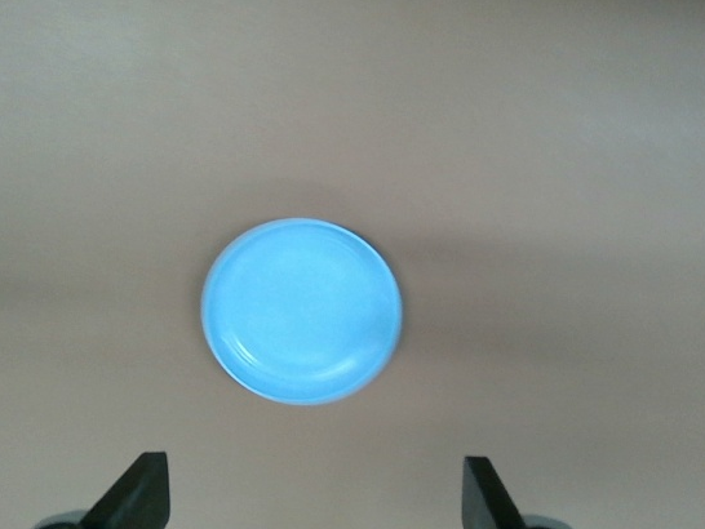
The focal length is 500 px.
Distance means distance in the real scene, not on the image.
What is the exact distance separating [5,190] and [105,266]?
11.4cm

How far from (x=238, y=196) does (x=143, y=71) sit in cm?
14.0

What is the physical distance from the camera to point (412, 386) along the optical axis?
0.559 m

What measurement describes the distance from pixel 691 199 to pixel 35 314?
0.698 meters

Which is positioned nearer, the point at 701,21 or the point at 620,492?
the point at 701,21

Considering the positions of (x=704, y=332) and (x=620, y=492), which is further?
(x=620, y=492)

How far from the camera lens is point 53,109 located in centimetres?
46.5

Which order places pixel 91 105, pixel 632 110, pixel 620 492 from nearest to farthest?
1. pixel 91 105
2. pixel 632 110
3. pixel 620 492

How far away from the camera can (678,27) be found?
1.591 feet

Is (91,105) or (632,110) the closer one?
(91,105)

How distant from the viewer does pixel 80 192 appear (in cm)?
48.5

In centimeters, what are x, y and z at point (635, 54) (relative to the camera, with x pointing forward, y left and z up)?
(48.8, -27.5, 20.4)

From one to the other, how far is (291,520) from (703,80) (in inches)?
25.89

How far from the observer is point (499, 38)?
476 millimetres

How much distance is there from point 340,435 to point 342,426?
12 millimetres

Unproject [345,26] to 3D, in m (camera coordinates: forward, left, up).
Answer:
(0.465, 0.006, 0.218)

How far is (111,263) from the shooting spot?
0.503 metres

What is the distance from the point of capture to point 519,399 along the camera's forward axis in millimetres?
572

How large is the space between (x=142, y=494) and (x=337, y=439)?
464mm

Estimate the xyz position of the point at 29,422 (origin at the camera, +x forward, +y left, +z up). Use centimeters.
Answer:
(53.9, 35.6, -17.4)

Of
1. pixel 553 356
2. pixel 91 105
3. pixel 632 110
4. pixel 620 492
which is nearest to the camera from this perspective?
pixel 91 105

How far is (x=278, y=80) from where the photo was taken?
1.550 feet

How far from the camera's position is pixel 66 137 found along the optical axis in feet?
1.548
